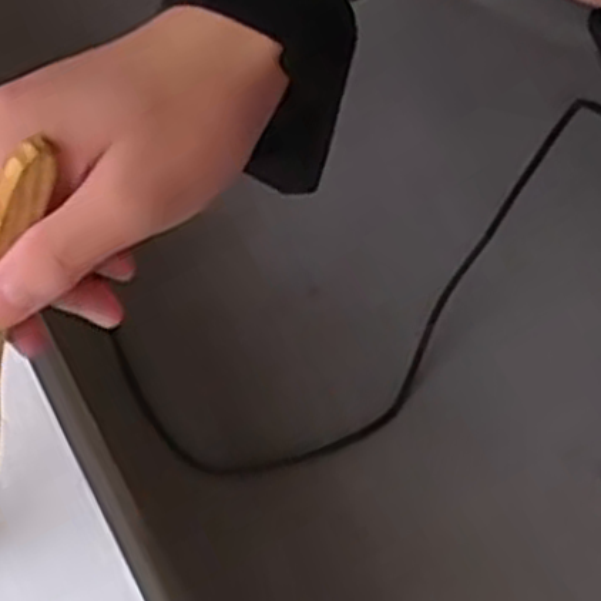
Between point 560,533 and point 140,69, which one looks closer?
point 140,69

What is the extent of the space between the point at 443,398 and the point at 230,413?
0.468ft

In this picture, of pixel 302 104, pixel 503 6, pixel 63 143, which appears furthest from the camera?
pixel 503 6

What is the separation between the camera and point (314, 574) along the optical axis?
67.1cm

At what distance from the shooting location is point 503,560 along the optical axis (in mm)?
673

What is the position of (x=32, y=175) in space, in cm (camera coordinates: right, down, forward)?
(-7.9, -3.7, 29.9)

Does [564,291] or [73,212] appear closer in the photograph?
[73,212]

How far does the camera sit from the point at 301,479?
2.264ft

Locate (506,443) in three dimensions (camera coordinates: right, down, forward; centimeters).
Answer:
(13.3, 9.2, 69.7)

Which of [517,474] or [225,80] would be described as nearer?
[225,80]

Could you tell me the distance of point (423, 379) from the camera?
0.71 m

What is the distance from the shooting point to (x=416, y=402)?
2.315 ft

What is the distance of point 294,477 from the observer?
690 mm

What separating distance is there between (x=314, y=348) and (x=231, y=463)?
0.313ft

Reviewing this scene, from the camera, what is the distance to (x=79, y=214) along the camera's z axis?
30.8 centimetres

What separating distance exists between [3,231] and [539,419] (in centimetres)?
47.1

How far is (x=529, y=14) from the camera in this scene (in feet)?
1.72

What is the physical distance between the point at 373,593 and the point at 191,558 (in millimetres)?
115

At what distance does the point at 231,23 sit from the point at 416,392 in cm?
42.2

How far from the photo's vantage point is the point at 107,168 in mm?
306

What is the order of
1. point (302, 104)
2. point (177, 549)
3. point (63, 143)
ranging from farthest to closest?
point (177, 549), point (302, 104), point (63, 143)

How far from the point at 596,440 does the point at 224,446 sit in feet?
0.78

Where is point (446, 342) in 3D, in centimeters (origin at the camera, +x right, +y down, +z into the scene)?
(9.8, 2.7, 71.2)
